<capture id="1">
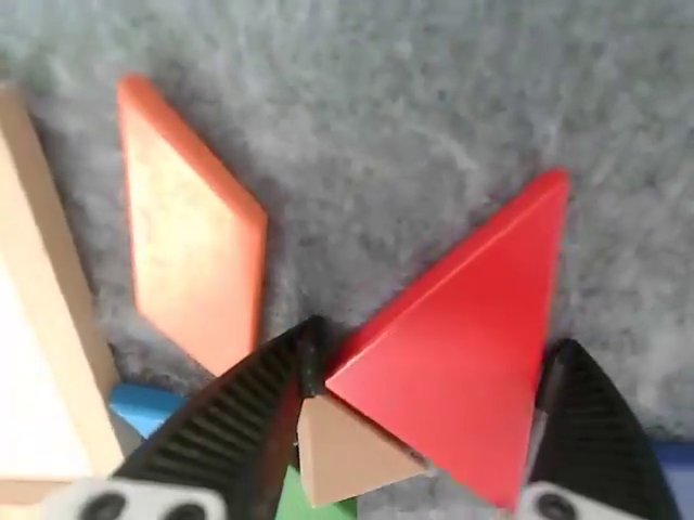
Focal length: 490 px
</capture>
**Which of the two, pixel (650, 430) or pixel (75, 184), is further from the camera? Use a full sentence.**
Comparing pixel (650, 430) with pixel (75, 184), the object at greater depth is pixel (650, 430).

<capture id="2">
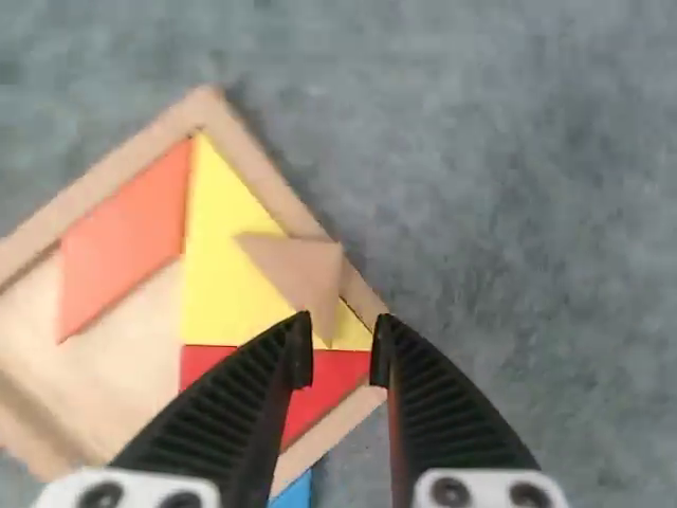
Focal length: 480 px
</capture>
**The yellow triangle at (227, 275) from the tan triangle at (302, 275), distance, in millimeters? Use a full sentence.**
The distance separating the yellow triangle at (227, 275) and the tan triangle at (302, 275) is roughly 25 millimetres.

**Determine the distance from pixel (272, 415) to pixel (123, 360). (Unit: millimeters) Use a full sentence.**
As the crow flies, pixel (272, 415) to pixel (123, 360) is 91 millimetres.

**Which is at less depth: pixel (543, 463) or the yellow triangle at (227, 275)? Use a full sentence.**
Of pixel (543, 463) and the yellow triangle at (227, 275), the shallower in depth is the yellow triangle at (227, 275).

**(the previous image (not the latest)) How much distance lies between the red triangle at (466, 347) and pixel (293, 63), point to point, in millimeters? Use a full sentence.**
The real-world distance between the red triangle at (466, 347) and pixel (293, 63) is approximately 68 millimetres.

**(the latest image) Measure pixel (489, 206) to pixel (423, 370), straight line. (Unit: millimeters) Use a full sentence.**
The real-world distance between pixel (489, 206) and pixel (423, 370) is approximately 99 millimetres.

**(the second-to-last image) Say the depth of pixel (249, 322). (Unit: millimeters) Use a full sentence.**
From the lens, pixel (249, 322) is about 109 millimetres away.

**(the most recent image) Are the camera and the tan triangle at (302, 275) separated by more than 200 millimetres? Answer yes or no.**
No.

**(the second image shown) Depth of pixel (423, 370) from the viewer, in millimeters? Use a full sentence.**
The range from the camera to pixel (423, 370) is 108 millimetres.

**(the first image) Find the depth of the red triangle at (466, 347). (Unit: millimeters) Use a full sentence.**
Relative to the camera, the red triangle at (466, 347) sits at a depth of 106 millimetres.

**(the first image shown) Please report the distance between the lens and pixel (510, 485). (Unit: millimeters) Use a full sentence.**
The scene depth at pixel (510, 485) is 125 millimetres.

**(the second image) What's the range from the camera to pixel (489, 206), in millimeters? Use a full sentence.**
The estimated depth of pixel (489, 206) from the camera is 187 millimetres.

